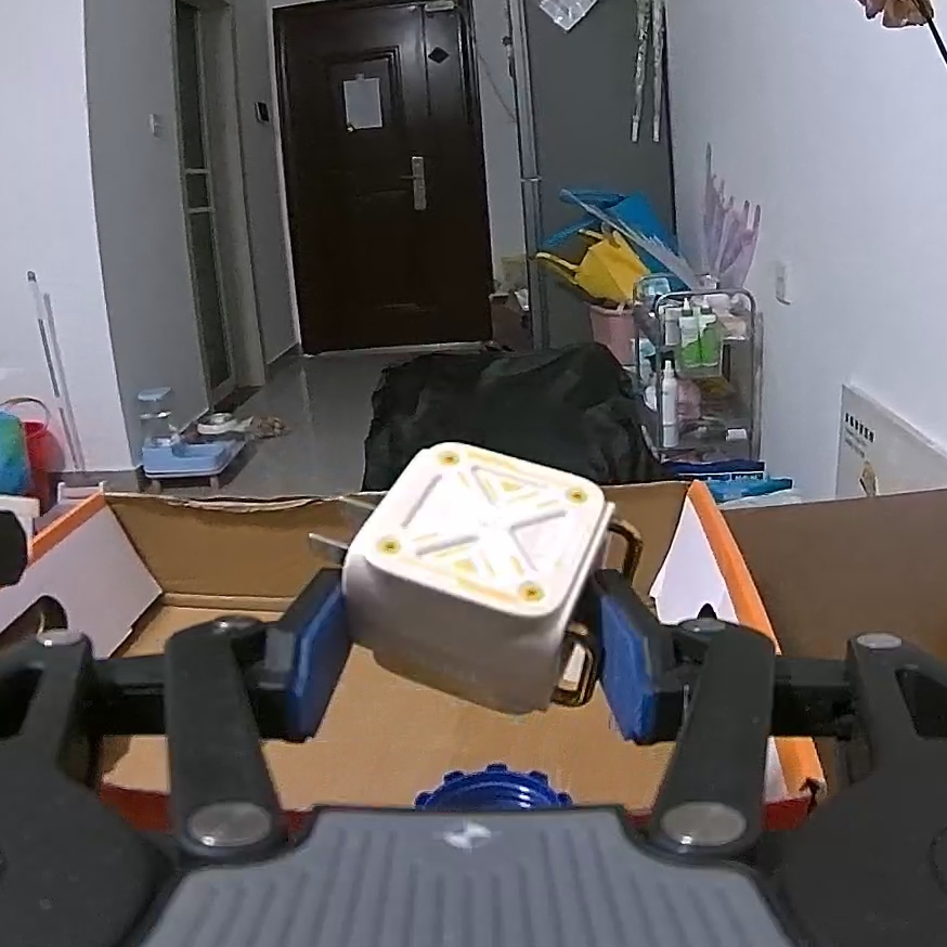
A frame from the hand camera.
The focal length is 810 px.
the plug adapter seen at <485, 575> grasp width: 3.8cm.
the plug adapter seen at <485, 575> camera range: 12.8cm.
